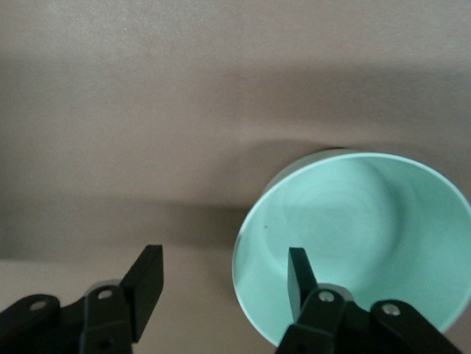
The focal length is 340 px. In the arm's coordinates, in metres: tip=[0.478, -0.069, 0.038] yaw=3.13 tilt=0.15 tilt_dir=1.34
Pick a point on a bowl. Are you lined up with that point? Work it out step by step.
Bowl: pixel (358, 248)
Going straight down, the gripper lands at: (231, 229)
Gap right in the picture ≈ 0.078 m
Gap up in the picture ≈ -0.015 m
Picture right, in the arm's axes = (cos(yaw), sin(yaw)) = (cos(3.13), sin(3.13)) = (-1.000, 0.012)
Picture up, in the arm's axes = (-sin(yaw), cos(yaw)) = (-0.012, -1.000)
Move = gap right × picture right + gap up × picture up = 0.078 × (-1.000, 0.012) + (-0.015) × (-0.012, -1.000) = (-0.078, 0.016) m
Goal = tip + move = (0.478, -0.069) + (-0.078, 0.016) = (0.400, -0.053) m
Distance to move = √((-0.078)² + 0.016²) = 0.080 m
Lined up (within 0.02 m)? 0.080 ≥ 0.02, so no
